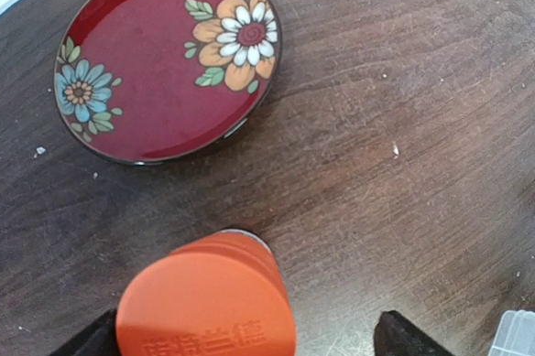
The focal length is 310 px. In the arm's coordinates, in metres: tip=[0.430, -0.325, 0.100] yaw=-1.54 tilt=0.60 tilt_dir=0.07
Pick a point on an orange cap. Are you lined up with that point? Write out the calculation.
Orange cap: pixel (206, 317)
Going straight down, the gripper lands at: (253, 332)
Offset right in the image ≈ -0.012 m
Offset up in the image ≈ 0.011 m
Image right, in the arm's axes = (cos(yaw), sin(yaw)) = (cos(-1.54), sin(-1.54)) = (0.031, -1.000)
Image up, in the arm's axes = (-sin(yaw), cos(yaw)) = (1.000, 0.031)
Move = offset right × image right + offset up × image up = -0.012 × (0.031, -1.000) + 0.011 × (1.000, 0.031) = (0.011, 0.012) m
Target = tip + move = (0.430, -0.325) + (0.011, 0.012) = (0.441, -0.313) m
Distance to move = √(0.011² + 0.012²) = 0.016 m
Lined up (within 0.02 m)? 0.016 < 0.02, so yes
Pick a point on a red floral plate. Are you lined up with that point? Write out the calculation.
Red floral plate: pixel (167, 59)
Going straight down, the gripper lands at: (253, 332)
Offset right in the image ≈ -0.061 m
Offset up in the image ≈ 0.144 m
Image right, in the arm's axes = (cos(yaw), sin(yaw)) = (cos(-1.54), sin(-1.54)) = (0.031, -1.000)
Image up, in the arm's axes = (-sin(yaw), cos(yaw)) = (1.000, 0.031)
Move = offset right × image right + offset up × image up = -0.061 × (0.031, -1.000) + 0.144 × (1.000, 0.031) = (0.142, 0.065) m
Target = tip + move = (0.430, -0.325) + (0.142, 0.065) = (0.572, -0.260) m
Distance to move = √(0.142² + 0.065²) = 0.156 m
Lined up (within 0.02 m)? 0.156 ≥ 0.02, so no
